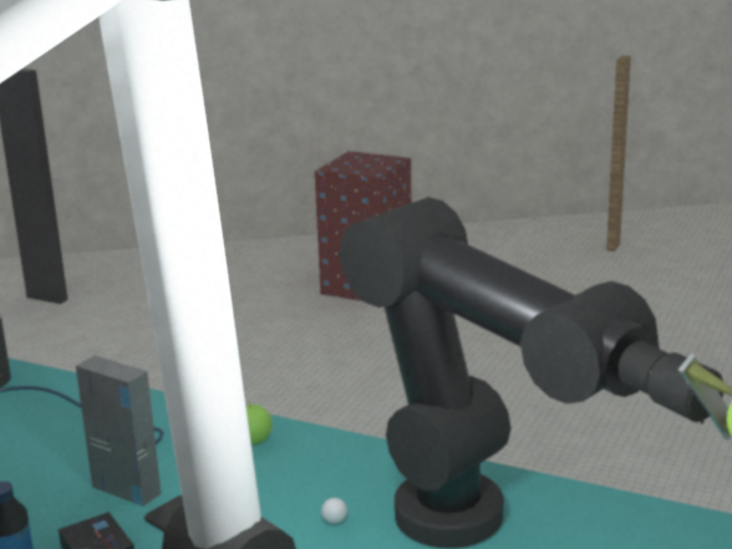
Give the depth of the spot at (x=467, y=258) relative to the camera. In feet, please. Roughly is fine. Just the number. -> 4
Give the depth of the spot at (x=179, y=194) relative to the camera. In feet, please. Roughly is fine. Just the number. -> 3
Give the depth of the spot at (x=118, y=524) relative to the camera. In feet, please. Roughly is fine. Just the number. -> 5
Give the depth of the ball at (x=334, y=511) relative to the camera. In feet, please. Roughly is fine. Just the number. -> 5
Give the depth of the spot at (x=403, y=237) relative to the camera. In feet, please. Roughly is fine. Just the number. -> 5
